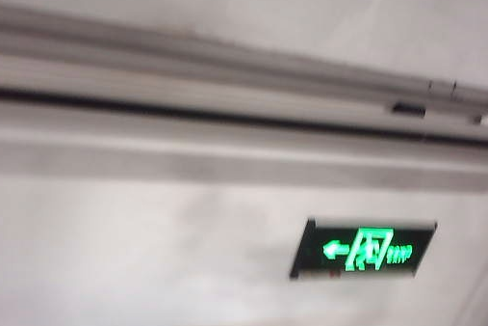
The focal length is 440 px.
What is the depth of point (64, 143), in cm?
69.8
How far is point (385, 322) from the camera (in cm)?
126.8
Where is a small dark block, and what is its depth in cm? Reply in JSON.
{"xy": [408, 110], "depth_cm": 47.4}
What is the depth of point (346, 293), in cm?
113.9
